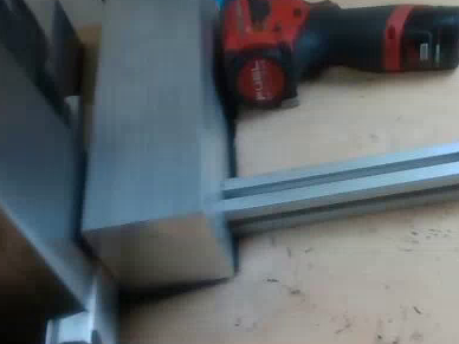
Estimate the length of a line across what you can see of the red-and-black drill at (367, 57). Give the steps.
True size ≈ 18.6 cm
Opposite edges: (223, 40), (452, 68)
Size in the image = √((452 − 223)² + (68 − 40)²) = 231 px
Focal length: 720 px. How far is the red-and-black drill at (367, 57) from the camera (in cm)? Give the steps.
Distance from the camera = focal length × true size ÷ size in the image = 720 × 18.6 ÷ 231 = 58.0 cm
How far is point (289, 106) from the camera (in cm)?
60.2
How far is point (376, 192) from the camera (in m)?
0.504
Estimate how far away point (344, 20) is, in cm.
58.9
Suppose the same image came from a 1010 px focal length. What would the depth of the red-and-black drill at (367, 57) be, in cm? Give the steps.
Distance from the camera = focal length × true size ÷ size in the image = 1010 × 18.6 ÷ 231 = 81.3 cm
